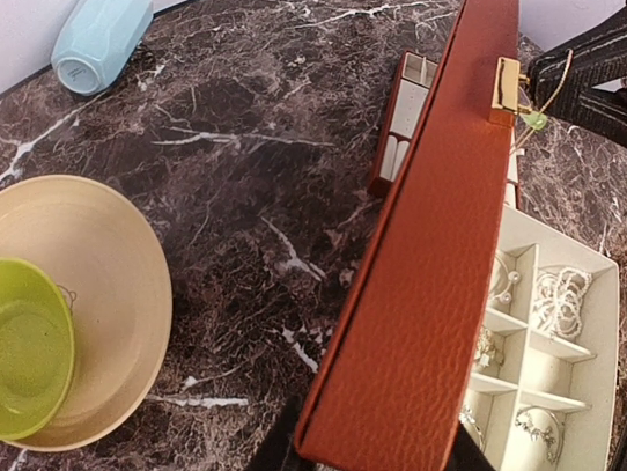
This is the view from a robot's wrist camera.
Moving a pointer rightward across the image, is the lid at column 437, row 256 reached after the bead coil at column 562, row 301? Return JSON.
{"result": "no"}

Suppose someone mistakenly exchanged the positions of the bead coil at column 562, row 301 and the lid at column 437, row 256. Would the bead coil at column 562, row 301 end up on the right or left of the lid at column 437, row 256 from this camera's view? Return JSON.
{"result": "left"}

